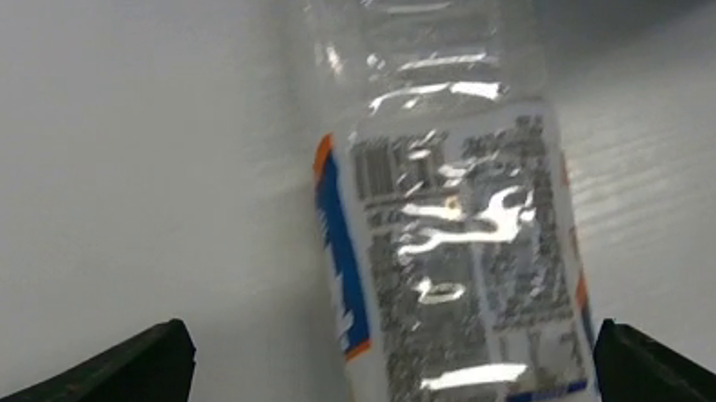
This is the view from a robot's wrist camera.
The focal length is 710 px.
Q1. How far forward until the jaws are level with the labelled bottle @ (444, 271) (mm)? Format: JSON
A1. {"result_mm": 20}

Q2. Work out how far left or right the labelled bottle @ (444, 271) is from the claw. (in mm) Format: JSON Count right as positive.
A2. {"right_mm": 12}

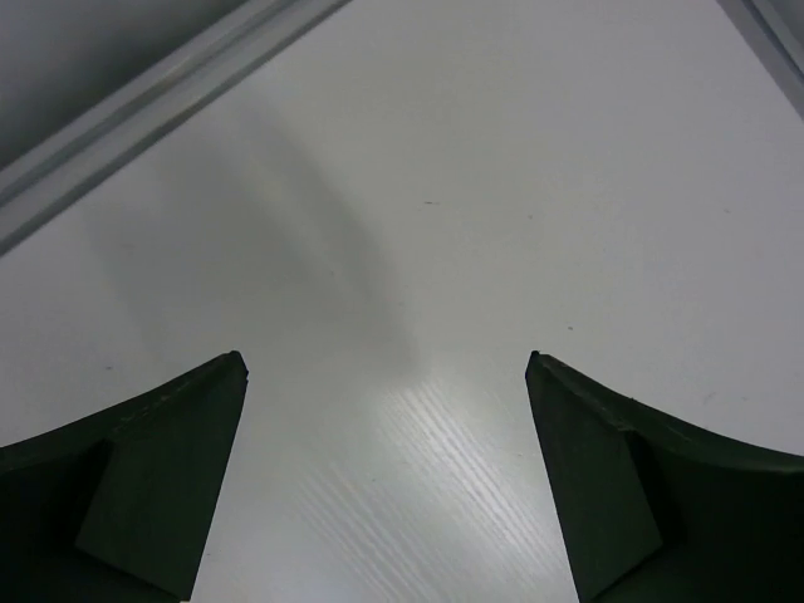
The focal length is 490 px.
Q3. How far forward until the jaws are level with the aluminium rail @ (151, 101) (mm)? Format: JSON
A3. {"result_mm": 201}

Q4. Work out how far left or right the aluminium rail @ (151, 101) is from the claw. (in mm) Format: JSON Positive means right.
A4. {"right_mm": -145}

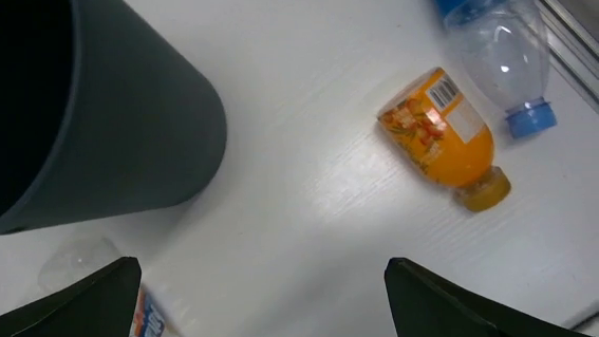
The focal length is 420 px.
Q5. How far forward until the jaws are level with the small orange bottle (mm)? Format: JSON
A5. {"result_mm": 160}

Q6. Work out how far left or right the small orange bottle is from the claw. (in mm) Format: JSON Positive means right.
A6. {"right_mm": 136}

